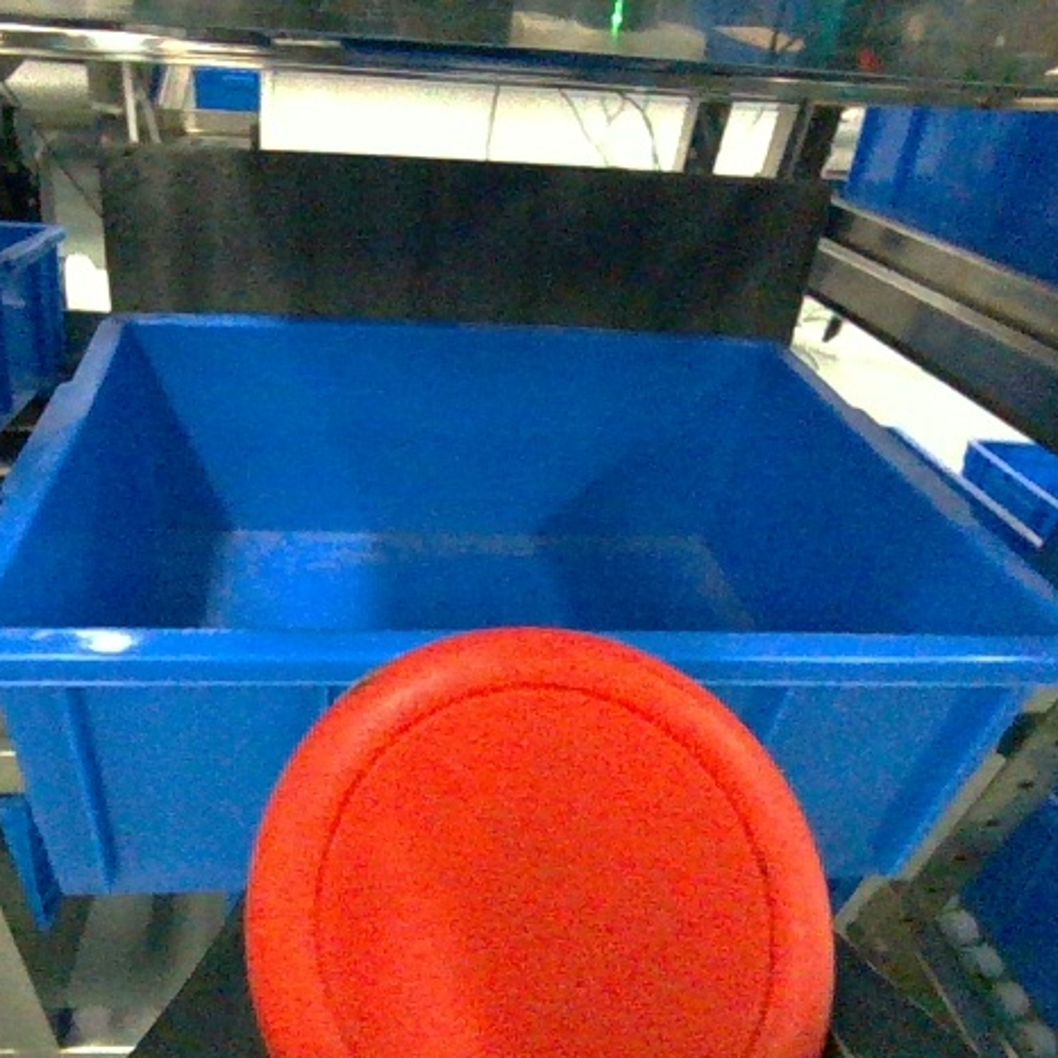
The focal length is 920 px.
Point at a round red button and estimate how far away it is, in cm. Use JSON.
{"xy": [543, 872], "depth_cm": 6.6}
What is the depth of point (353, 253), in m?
0.612
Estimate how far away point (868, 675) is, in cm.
36.0
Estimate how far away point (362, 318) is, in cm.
63.1
